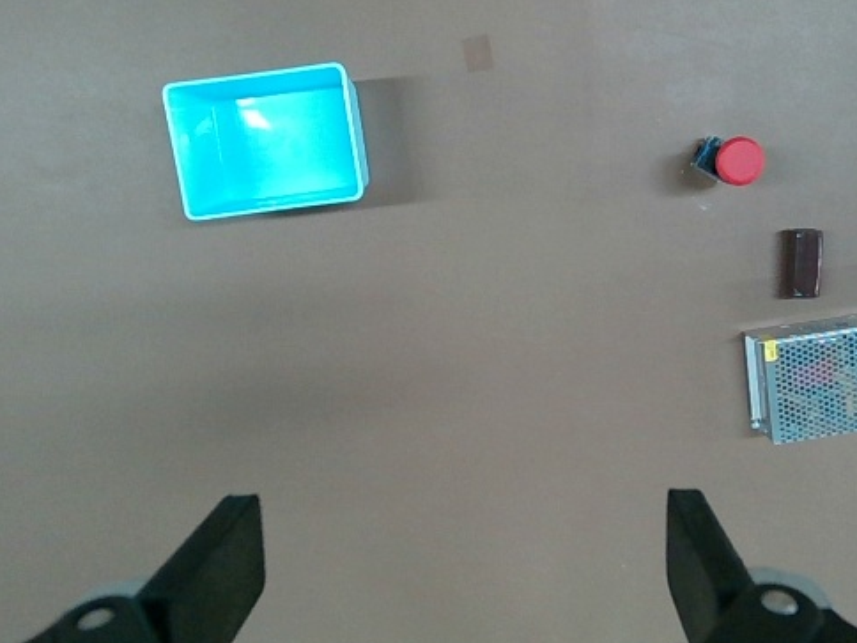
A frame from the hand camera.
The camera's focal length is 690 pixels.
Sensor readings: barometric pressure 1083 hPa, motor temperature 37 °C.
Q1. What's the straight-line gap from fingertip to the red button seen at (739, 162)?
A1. 43.8 centimeters

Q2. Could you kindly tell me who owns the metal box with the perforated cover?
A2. Sorry, the photo can't show that.

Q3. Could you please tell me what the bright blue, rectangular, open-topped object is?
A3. A plastic bin or tray.

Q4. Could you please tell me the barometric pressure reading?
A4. The barometric pressure reading is 1083 hPa.

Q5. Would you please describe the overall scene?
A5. The camera looks down at a plain grey-brown surface with a few objects spread across it, mostly towards the upper left and the right. Two dark gripper fingers reach in from the bottom corners, and nothing is held between them.

